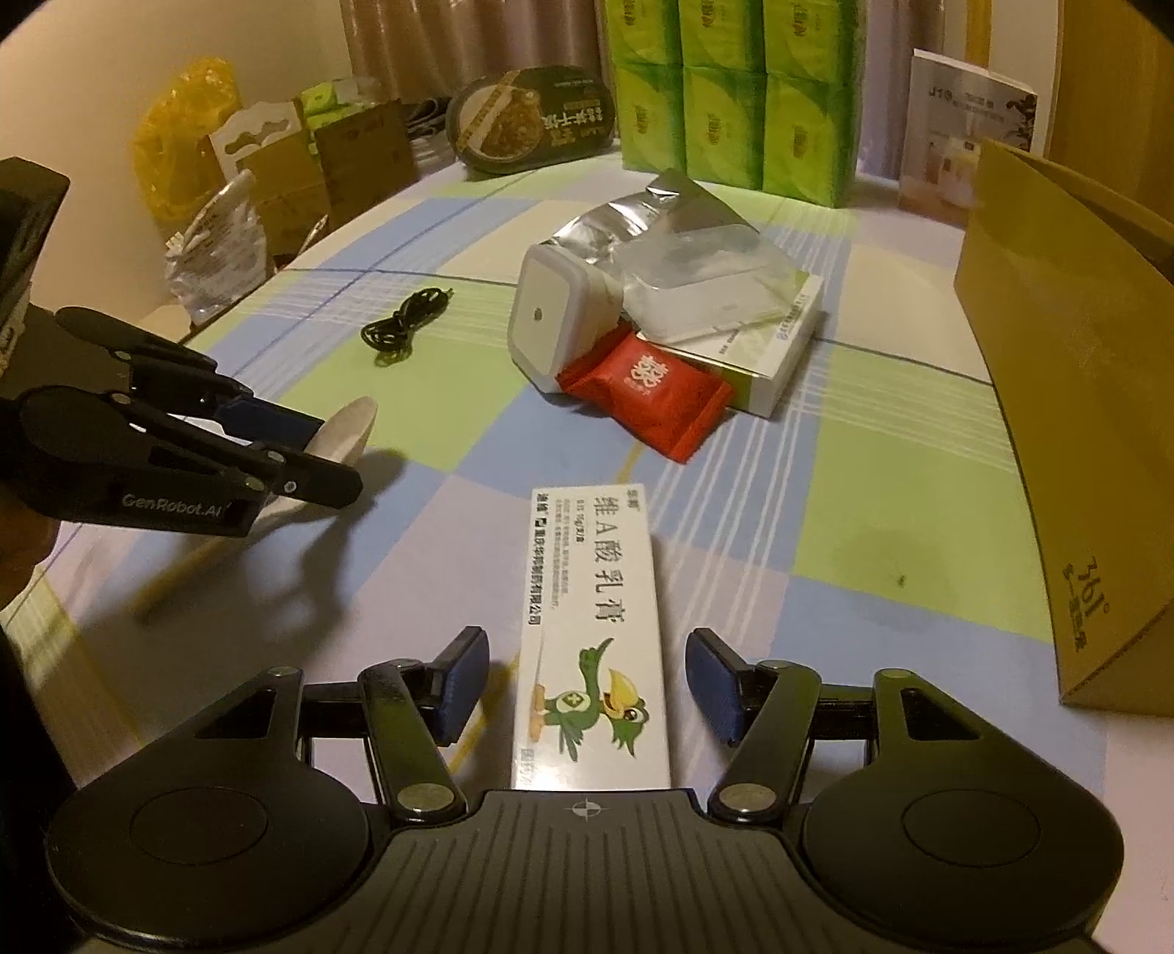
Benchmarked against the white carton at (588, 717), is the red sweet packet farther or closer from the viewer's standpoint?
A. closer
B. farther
B. farther
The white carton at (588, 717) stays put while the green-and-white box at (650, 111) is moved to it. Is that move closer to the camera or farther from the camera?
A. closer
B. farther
A. closer
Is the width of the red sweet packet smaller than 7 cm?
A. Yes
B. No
A. Yes
